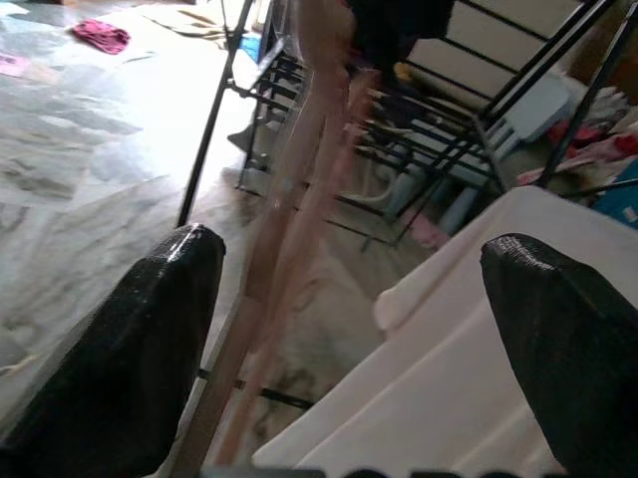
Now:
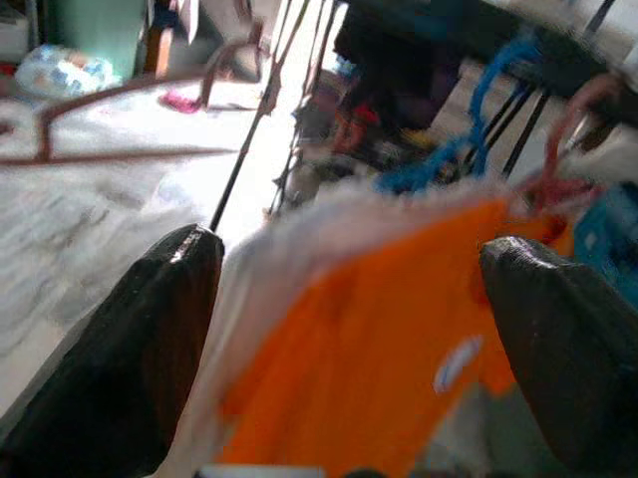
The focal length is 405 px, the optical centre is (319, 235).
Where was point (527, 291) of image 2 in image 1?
on the gripper
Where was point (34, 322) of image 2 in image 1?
out of view
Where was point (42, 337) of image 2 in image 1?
out of view
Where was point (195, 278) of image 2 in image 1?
on the gripper
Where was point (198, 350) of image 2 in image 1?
on the gripper
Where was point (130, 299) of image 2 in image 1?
on the gripper
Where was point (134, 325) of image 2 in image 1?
on the gripper
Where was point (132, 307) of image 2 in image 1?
on the gripper
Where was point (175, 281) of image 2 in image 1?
on the gripper
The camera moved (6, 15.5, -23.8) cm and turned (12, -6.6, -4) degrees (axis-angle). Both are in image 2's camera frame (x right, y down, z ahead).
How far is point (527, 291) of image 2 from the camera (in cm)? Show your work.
Same point in image 1: it moves with the camera, so can't triangulate
Depth by eye ≈ 7.9 cm
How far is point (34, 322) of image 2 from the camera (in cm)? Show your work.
Same point in image 1: out of view, so can't triangulate
Depth by eye ≈ 91.6 cm
